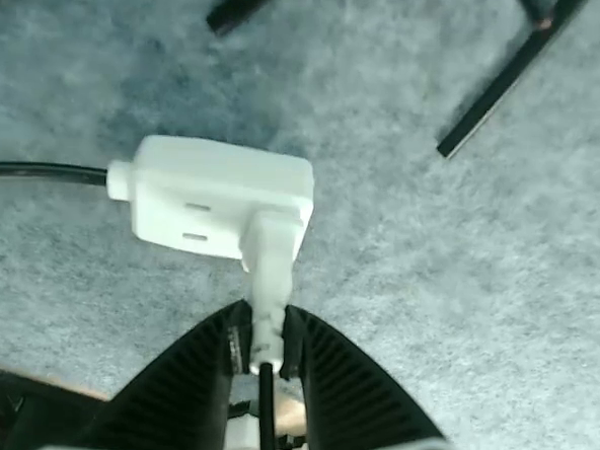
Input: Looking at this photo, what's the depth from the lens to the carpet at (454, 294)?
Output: 6.7 in
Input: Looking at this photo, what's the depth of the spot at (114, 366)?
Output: 8.4 in
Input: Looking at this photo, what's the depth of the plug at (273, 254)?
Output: 4.6 in
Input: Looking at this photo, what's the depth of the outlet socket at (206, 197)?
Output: 4.7 in
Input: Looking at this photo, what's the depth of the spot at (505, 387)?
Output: 8.4 in
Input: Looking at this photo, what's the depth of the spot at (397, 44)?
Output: 4.3 in
